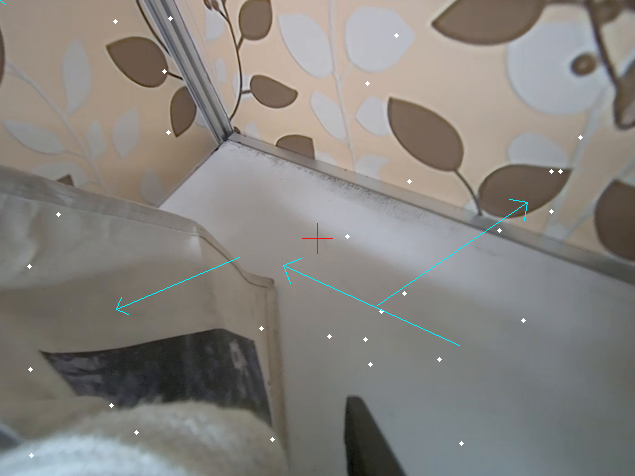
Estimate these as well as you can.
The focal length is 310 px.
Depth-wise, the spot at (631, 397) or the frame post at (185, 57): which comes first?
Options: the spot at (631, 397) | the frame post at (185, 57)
the spot at (631, 397)
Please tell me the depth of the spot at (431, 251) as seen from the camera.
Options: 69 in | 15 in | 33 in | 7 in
15 in
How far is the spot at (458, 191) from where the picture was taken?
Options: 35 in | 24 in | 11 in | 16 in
16 in
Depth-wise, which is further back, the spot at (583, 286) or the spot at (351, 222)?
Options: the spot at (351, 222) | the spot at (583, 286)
the spot at (351, 222)
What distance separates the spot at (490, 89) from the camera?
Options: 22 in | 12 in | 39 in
12 in
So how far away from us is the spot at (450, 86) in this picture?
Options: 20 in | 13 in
13 in
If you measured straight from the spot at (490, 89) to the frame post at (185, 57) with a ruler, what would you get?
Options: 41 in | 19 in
19 in
